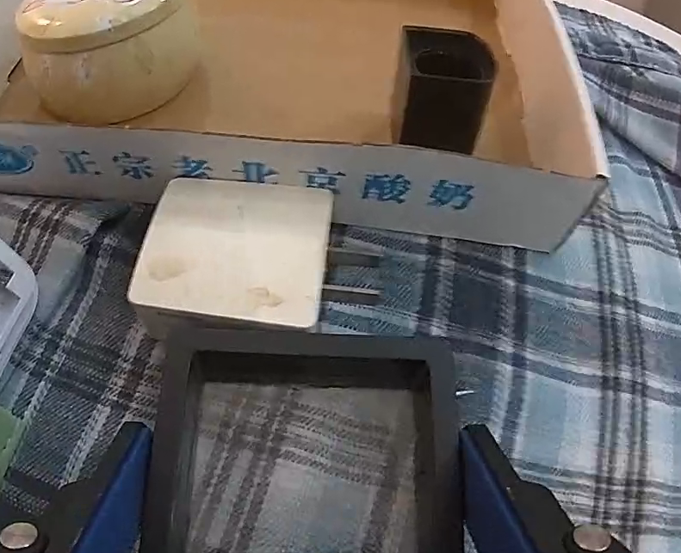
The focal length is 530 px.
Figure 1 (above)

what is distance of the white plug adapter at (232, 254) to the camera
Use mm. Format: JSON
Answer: {"answer_mm": 133}
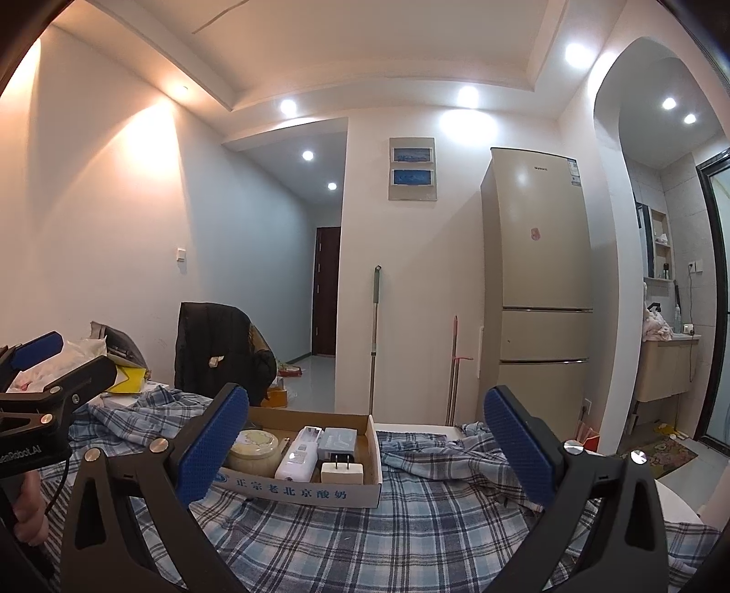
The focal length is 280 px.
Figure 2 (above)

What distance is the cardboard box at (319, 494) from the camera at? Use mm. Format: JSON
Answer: {"answer_mm": 248}
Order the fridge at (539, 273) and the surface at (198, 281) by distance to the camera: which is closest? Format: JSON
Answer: {"answer": "fridge at (539, 273)"}
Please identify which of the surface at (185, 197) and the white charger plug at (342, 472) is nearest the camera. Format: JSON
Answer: {"answer": "white charger plug at (342, 472)"}
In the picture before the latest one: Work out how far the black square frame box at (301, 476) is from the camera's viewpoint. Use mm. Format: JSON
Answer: {"answer_mm": 123}
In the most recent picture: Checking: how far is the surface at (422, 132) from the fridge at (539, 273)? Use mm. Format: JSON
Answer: {"answer_mm": 1311}
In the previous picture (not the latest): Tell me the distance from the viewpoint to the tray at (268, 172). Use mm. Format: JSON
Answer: {"answer_mm": 144}
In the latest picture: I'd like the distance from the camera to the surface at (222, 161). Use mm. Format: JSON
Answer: {"answer_mm": 2159}
